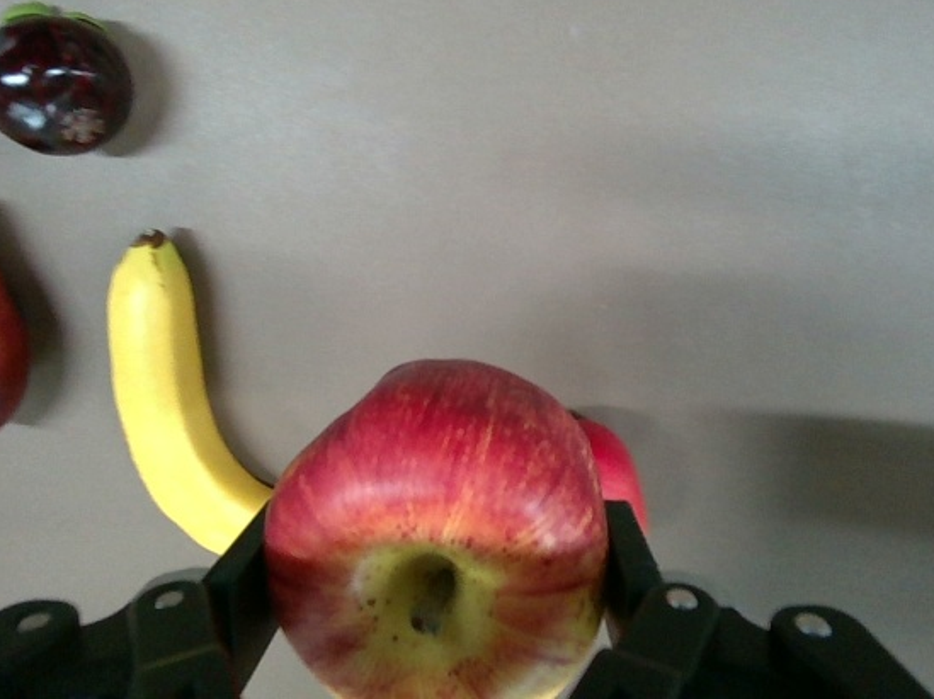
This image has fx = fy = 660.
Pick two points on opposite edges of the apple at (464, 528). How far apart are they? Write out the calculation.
Actual size ≈ 6.5 cm
Edge pixels: (266, 528), (606, 528)
Size in the image = 606 − 266 = 340 px
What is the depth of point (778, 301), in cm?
33.5
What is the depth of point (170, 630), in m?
0.102
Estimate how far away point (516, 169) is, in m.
0.325
